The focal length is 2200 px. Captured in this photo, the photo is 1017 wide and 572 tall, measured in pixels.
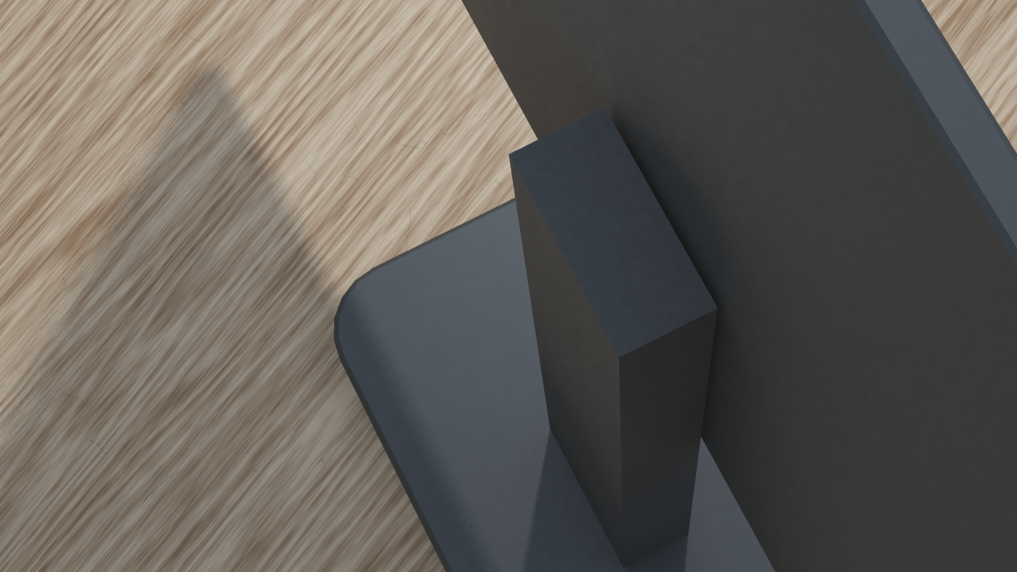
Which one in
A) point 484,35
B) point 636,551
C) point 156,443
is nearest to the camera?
point 484,35

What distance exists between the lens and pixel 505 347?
2.546 feet

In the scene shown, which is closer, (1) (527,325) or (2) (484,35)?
(2) (484,35)

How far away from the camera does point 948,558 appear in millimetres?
402

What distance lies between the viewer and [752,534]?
29.58 inches

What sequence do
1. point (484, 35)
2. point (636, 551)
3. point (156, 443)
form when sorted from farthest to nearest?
point (156, 443) → point (636, 551) → point (484, 35)

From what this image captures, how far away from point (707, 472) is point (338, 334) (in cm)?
13.9

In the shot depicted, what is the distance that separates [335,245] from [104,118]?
0.102 metres

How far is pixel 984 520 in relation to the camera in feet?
1.193

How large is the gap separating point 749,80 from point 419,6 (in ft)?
1.526

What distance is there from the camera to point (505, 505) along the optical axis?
29.88 inches

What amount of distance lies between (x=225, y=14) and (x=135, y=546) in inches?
8.03

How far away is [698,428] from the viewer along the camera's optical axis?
23.75 inches

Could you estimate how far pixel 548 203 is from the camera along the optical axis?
1.656ft

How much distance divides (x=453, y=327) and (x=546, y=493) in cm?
6.9

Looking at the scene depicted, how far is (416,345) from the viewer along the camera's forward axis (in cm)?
77.8

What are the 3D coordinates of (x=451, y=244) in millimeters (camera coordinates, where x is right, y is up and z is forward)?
(-20, 15, 788)

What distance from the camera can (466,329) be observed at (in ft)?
2.554

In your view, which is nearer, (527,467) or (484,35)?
(484,35)

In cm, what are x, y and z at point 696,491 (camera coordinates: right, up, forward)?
(6.5, -7.1, 75.7)

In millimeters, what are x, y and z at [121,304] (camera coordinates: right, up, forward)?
(-140, -7, 799)

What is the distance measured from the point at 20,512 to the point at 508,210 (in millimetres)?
204

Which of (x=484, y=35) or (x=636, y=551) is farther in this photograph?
(x=636, y=551)
